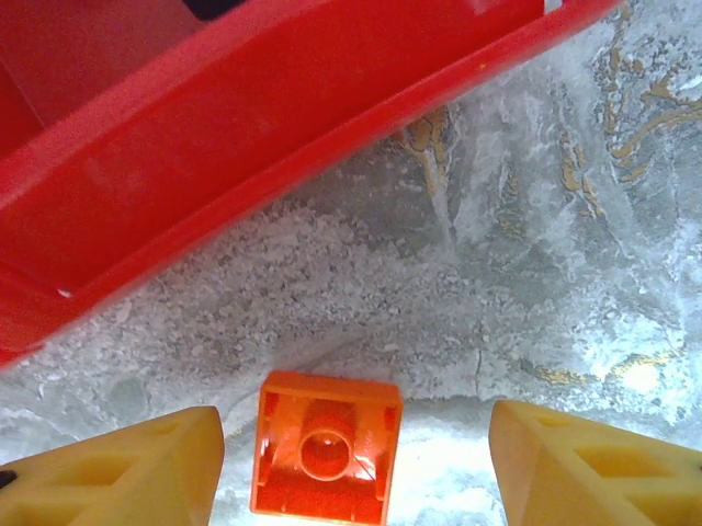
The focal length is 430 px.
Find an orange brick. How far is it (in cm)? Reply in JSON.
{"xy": [328, 460], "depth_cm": 10.0}
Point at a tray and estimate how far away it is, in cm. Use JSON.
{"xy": [219, 143], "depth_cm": 5.9}
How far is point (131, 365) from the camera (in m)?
0.109
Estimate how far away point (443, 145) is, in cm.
10.0
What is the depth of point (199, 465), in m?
0.081
